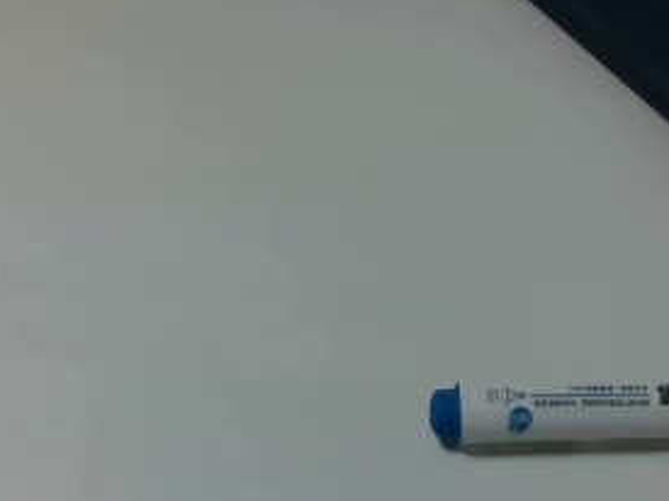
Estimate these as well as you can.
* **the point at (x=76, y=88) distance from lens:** 47 centimetres
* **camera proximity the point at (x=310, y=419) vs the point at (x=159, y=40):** The point at (x=310, y=419)
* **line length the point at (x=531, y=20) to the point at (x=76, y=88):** 15 centimetres
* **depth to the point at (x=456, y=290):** 42 centimetres
